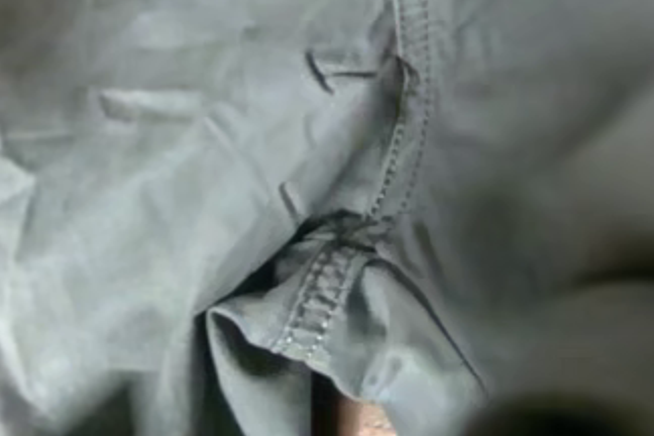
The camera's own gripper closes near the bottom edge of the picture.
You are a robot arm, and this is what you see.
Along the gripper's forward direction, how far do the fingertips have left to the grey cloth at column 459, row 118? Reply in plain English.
In the gripper's forward direction, the gap from the tips to the grey cloth at column 459, row 118 measures 106 mm.

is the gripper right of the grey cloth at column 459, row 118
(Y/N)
N.

